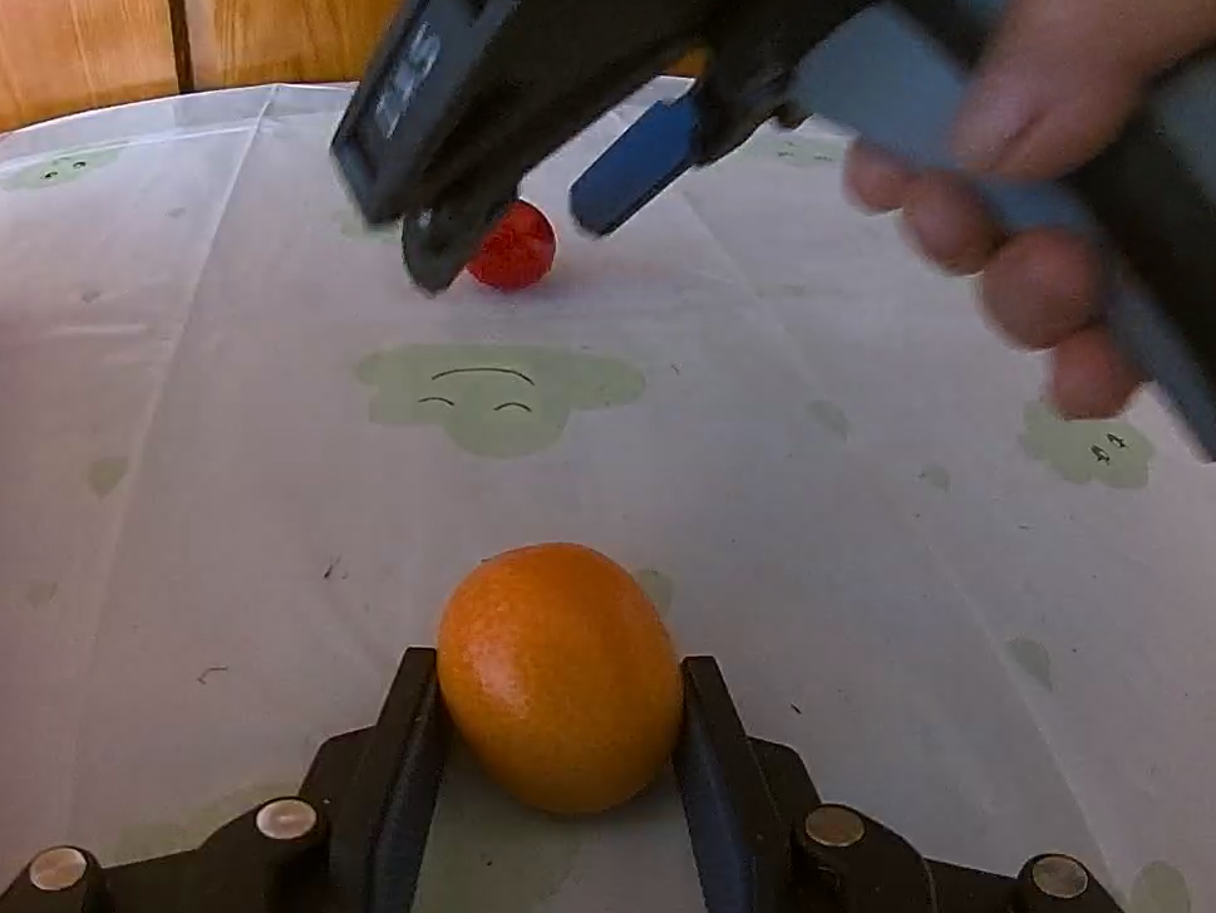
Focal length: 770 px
Is it correct to say that the orange seen at <559, 672> sits nearer to the camera than the small red fruit seen at <516, 253>?
Answer:
Yes
Under the convention that brightness falls off with distance from the lens in a depth image, which object shows up more dimly, the orange seen at <559, 672> or the small red fruit seen at <516, 253>?
Answer:
The small red fruit
